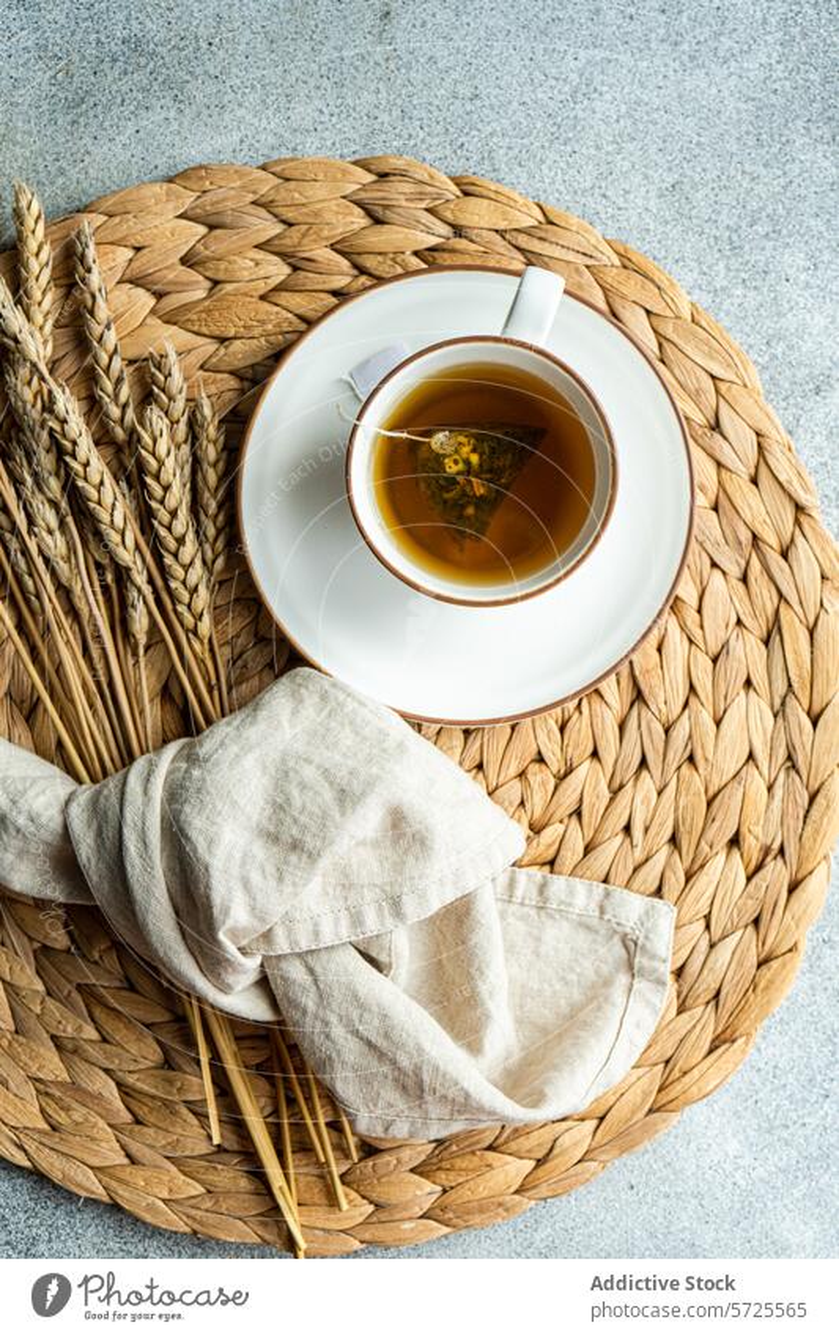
Q1. How wide is the white teacup where the fingers would close on it, in millimeters? Use a full sentence.
A1. The white teacup is approximately 91 millimeters in width.

Q2. What's the actual width across the tea bag at [473, 471], in millimeters? Use a full sentence.
A2. Measured across, the tea bag at [473, 471] comes to 45 millimeters.

Q3. How wide is the white saucer, so I know how far to open the claw, in millimeters? Use a full sentence.
A3. For the white saucer, the width is 152 millimeters.

Q4. how far between the tea bag at [473, 471] and the white teacup at [435, 365]
(in millimeters) Reply in plain English.
A4. Straight-line distance, the tea bag at [473, 471] to the white teacup at [435, 365]: 38 millimeters.

